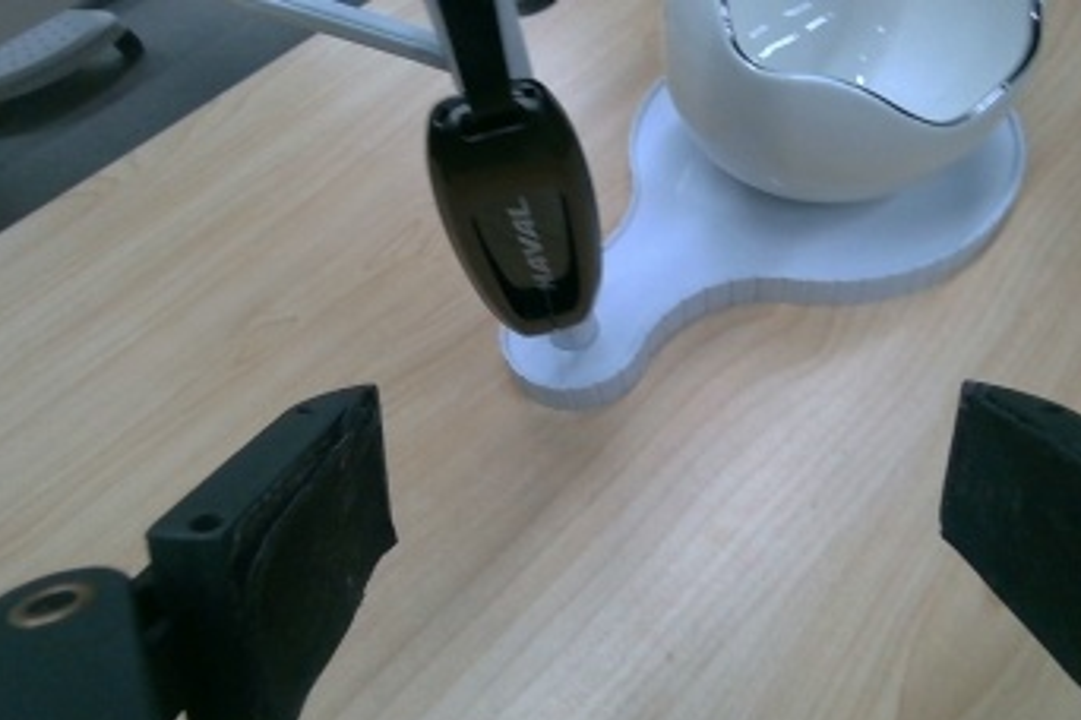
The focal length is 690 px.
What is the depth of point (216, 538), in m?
0.06
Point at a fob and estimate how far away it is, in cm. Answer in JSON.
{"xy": [510, 175], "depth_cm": 16.7}
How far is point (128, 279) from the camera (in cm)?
33.9
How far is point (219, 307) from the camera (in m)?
0.32
